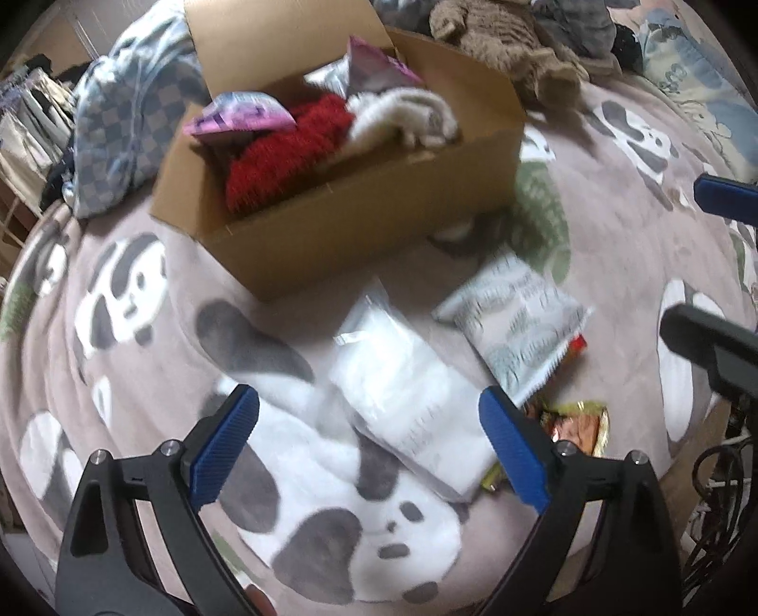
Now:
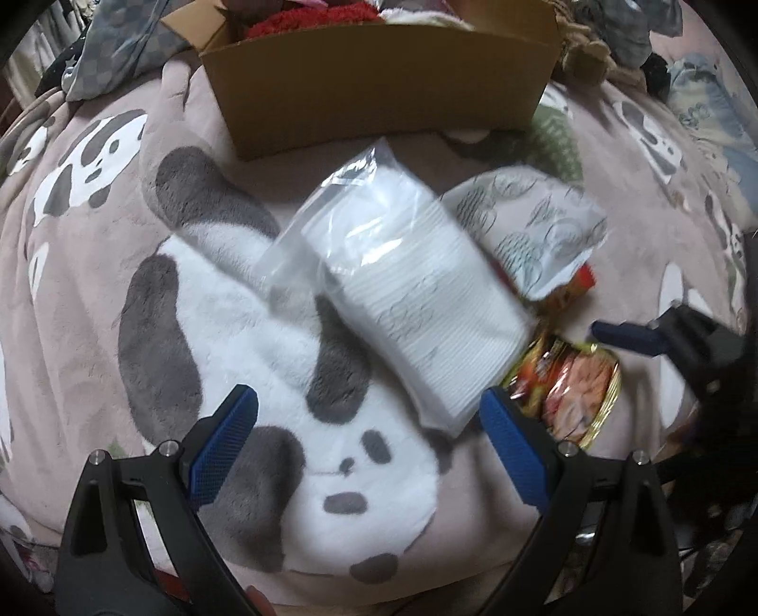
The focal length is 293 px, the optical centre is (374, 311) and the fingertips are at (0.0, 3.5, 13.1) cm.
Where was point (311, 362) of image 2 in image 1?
[355, 463]
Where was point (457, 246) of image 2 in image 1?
[444, 381]
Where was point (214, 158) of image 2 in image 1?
[240, 308]
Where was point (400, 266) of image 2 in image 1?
[403, 407]
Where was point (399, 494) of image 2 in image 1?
[432, 541]
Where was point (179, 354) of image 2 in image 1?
[254, 466]
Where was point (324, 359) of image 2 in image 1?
[364, 461]
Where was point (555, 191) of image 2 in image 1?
[531, 297]
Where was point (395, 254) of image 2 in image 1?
[398, 398]
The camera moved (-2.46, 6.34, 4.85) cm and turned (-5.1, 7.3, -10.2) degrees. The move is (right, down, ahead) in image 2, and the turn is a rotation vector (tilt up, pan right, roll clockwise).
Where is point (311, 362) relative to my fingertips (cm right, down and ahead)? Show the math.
Same point in image 1: (355, 463)
Lens distortion: too large to triangulate
Estimated depth ≈ 16.2 cm
Right of the camera = (x − centre x) × depth / focal length = (311 − 374) × 16.2 / 293 = -3.5 cm
Down from the camera = (y − centre y) × depth / focal length = (362 − 311) × 16.2 / 293 = 2.8 cm
From the fingertips = (right, down, depth) − fingertips = (-3.5, 2.8, 16.2) − (0.0, 3.5, 13.1) = (-3.5, -0.7, 3.1) cm
If I closed now, would that point be between the fingertips? no
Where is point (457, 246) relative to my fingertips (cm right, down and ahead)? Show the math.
Same point in image 1: (444, 381)
Lens distortion: small
Without the rotation = (444, 381) rotated by (5.1, -7.3, 10.2) degrees = (394, 361)
Parallax in y = 361 − 246 = 115 px
Pixels from centre = 361 − 311 = 50 px
Depth = (focal length × move down − pixels from centre × move ahead) / parallax = (293 × 6.34 − 50 × 4.85) / 115 = (1857.62 − 242.5) / 115 = 1615.12 / 115 = 14.0 cm
Right of the camera ≈ 4.2 cm
Down from the camera ≈ -3.3 cm
From the fingertips = (right, down, depth) − fingertips = (4.2, -3.3, 14.0) − (0.0, 3.5, 13.1) = (4.2, -6.8, 0.9) cm
If I closed now, would that point be between the fingertips? no
